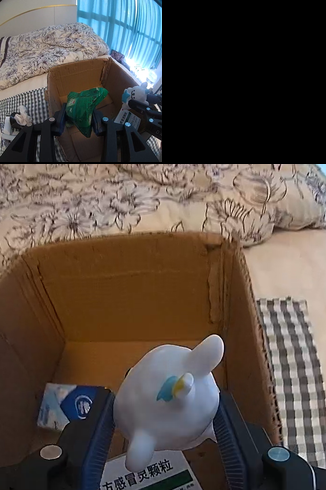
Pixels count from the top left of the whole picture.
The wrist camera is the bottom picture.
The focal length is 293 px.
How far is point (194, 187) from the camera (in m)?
0.486
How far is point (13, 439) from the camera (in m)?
0.246
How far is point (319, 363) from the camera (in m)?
0.310
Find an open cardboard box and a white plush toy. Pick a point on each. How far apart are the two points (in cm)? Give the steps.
Open cardboard box: pixel (127, 270), depth ≈ 28.8 cm
White plush toy: pixel (172, 402), depth ≈ 9.3 cm
Gap across the image ≈ 8.8 cm
Depth gap = 28.8 - 9.3 = 19.5 cm
Distance = sqrt(gap across the image^2 + depth gap^2) = sqrt(8.8^2 + 19.5^2) = 21.4 cm
